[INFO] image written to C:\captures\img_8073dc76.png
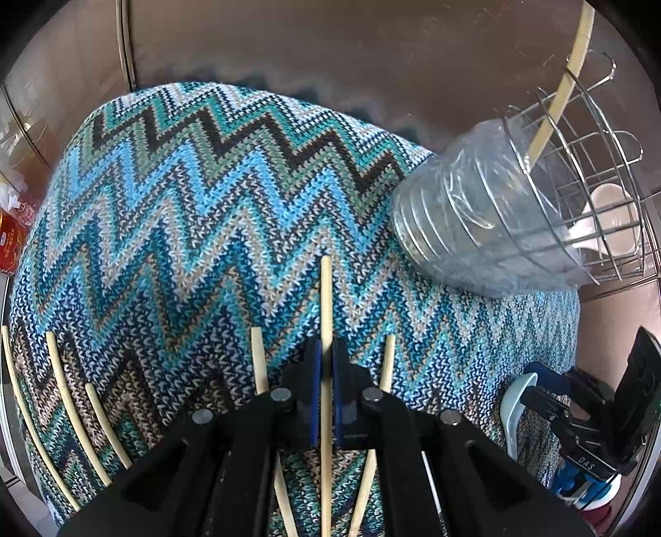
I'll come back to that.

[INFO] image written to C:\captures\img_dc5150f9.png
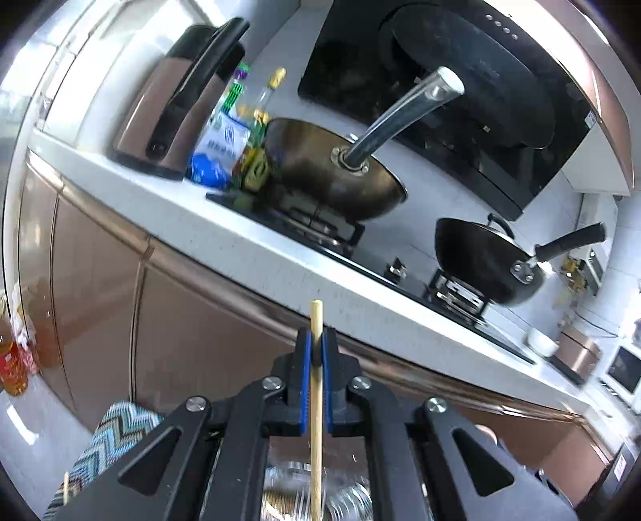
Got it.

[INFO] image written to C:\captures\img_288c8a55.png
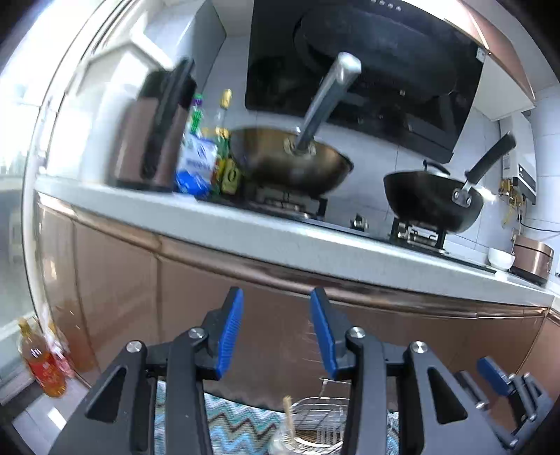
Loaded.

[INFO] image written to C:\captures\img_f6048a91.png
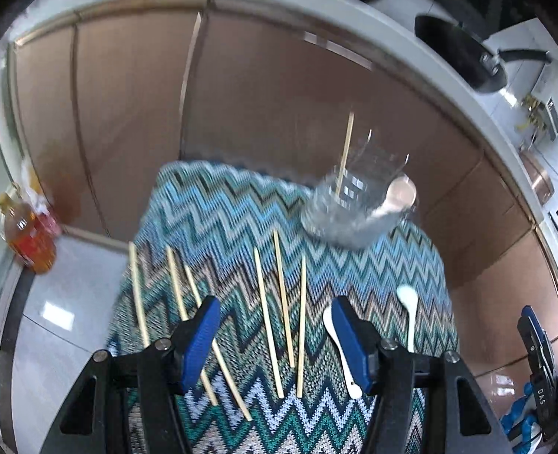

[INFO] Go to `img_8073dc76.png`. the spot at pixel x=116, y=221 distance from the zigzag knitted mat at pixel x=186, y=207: 39 mm
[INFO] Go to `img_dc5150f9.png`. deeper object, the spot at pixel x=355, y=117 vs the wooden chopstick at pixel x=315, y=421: the spot at pixel x=355, y=117
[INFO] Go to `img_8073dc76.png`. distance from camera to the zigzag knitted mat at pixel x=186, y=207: 105 mm
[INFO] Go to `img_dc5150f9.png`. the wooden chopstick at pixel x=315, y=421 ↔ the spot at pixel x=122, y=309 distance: 299 mm
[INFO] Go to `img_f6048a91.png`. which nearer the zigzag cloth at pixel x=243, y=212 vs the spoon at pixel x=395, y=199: the spoon
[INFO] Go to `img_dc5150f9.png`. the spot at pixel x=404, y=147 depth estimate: 720 mm
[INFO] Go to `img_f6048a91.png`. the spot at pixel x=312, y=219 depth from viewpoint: 339 mm
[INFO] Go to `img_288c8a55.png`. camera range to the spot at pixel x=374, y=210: 801 mm
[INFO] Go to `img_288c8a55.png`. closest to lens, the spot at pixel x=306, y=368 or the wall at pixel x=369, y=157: the spot at pixel x=306, y=368
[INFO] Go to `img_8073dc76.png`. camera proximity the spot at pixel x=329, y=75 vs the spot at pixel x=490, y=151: the spot at pixel x=490, y=151
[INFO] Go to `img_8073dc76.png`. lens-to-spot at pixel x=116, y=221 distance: 90 mm
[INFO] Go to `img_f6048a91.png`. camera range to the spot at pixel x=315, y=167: 407 mm
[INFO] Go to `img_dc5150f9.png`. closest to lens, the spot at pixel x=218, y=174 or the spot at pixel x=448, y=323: the spot at pixel x=448, y=323
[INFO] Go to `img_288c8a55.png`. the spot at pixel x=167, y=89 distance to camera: 273 mm
